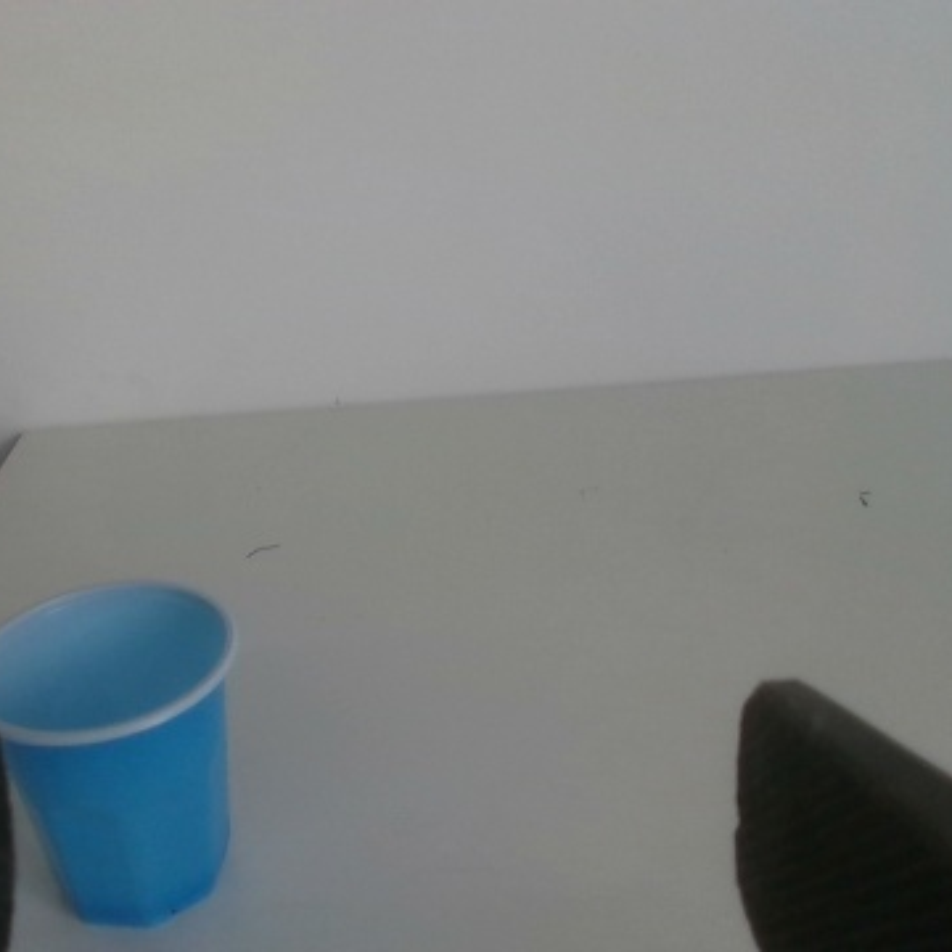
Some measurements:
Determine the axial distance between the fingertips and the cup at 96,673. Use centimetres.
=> 22.6 cm
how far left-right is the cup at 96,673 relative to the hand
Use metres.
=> 0.081 m to the left
